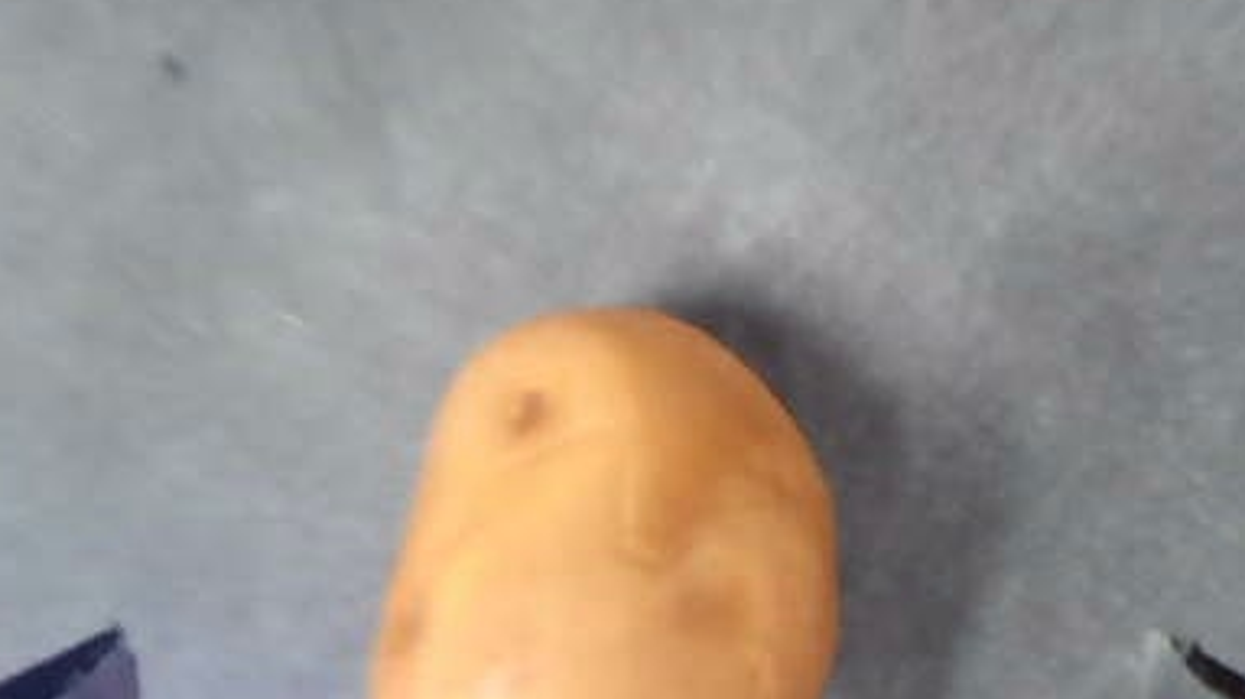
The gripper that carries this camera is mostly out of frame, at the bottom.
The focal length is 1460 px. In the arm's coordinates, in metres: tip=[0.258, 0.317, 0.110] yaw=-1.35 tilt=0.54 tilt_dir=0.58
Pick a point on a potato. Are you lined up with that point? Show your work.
Potato: pixel (602, 648)
Going straight down, the gripper lands at: (744, 647)
Offset right in the image ≈ -0.016 m
Offset up in the image ≈ 0.000 m
Image right, in the arm's axes = (cos(yaw), sin(yaw)) = (cos(-1.35), sin(-1.35)) = (0.219, -0.976)
Image up, in the arm's axes = (-sin(yaw), cos(yaw)) = (0.976, 0.219)
Move = offset right * image right + offset up * image up = -0.016 * (0.219, -0.976) + 0.000 * (0.976, 0.219) = (-0.004, 0.016) m
Target = tip + move = (0.258, 0.317) + (-0.004, 0.016) = (0.254, 0.333) m
Distance to move = sqrt((-0.004)^2 + 0.016^2) = 0.016 m
Lined up (within 0.02 m)? 0.016 < 0.02, so yes
